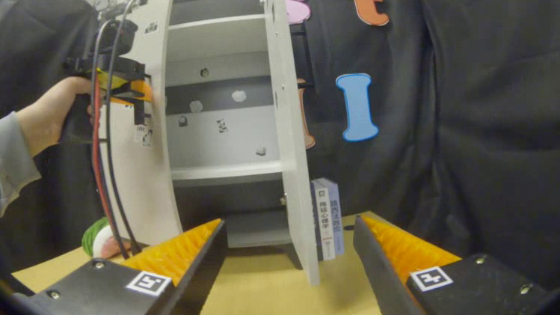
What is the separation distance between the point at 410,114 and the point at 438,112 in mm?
158

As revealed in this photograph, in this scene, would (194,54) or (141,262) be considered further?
(194,54)

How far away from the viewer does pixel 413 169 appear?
0.911m

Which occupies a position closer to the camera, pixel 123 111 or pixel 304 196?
pixel 304 196

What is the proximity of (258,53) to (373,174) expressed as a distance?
2.258 ft

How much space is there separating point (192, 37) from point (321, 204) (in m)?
0.639

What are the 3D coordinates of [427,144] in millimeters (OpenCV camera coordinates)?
(628, -40, 886)

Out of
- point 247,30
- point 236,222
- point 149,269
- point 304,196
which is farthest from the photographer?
point 236,222

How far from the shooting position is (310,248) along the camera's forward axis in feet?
0.981

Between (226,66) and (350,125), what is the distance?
0.512 meters

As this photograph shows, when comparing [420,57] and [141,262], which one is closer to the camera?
[141,262]

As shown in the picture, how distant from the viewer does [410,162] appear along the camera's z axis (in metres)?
0.908

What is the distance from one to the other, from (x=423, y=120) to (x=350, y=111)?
1.134ft

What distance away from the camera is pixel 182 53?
0.678m

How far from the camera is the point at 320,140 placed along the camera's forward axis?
87.5 centimetres

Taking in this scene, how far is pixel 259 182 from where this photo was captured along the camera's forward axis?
2.728ft

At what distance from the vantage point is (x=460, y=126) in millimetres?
754

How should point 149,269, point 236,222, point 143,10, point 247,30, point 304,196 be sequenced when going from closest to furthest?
point 149,269
point 304,196
point 143,10
point 247,30
point 236,222

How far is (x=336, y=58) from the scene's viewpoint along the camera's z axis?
0.815 meters

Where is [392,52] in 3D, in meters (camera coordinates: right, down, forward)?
(0.477, -0.486, 0.835)

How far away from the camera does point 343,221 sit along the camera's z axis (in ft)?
3.045

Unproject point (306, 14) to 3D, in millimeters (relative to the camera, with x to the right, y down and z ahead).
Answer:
(101, -636, 784)

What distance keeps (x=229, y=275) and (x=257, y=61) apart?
2.588 feet
